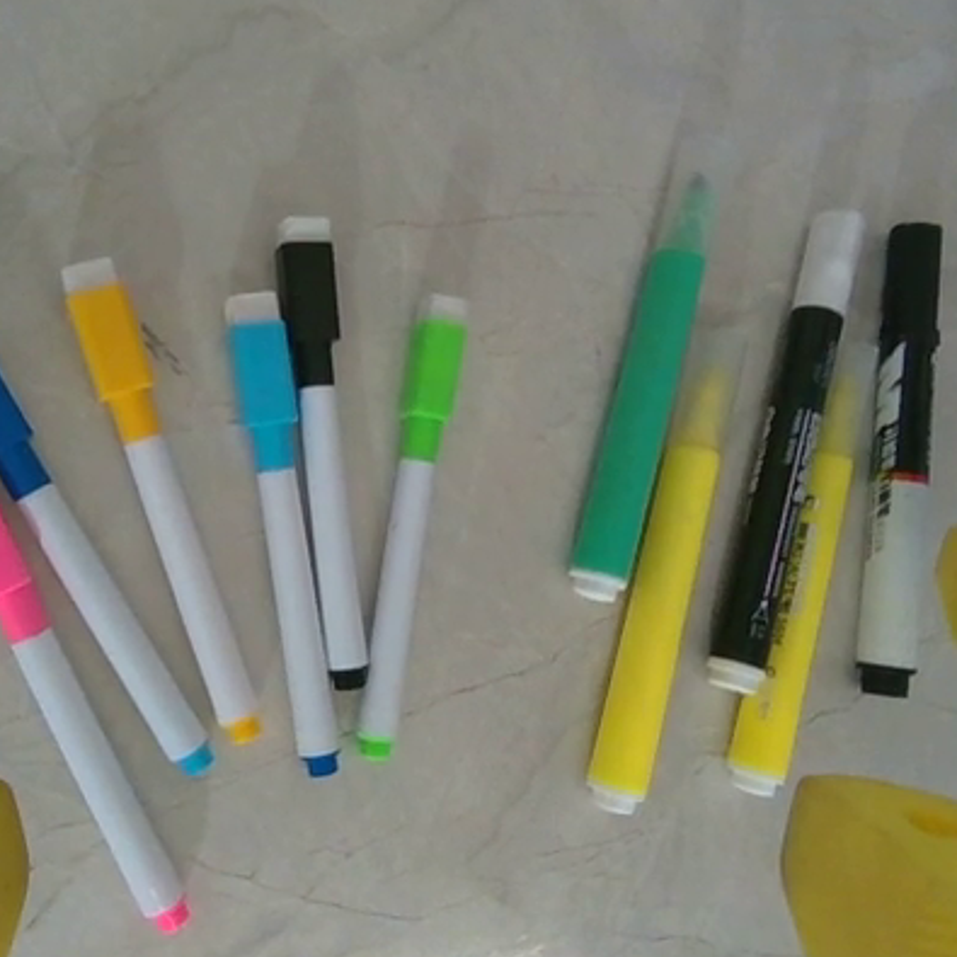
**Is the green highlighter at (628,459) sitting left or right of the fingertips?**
right

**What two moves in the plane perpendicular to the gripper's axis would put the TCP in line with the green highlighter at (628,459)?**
right 2.4 inches; down 1.4 inches

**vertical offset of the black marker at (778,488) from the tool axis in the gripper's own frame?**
down 1.9 inches

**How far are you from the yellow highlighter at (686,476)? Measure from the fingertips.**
about 7.3 inches

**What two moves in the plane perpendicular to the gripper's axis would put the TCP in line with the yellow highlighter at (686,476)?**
right 3.1 inches; down 1.7 inches

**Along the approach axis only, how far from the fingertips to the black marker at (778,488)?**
about 6.6 inches

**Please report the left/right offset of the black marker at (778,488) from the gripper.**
right 4.2 inches

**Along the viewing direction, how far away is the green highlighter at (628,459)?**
about 9.9 inches

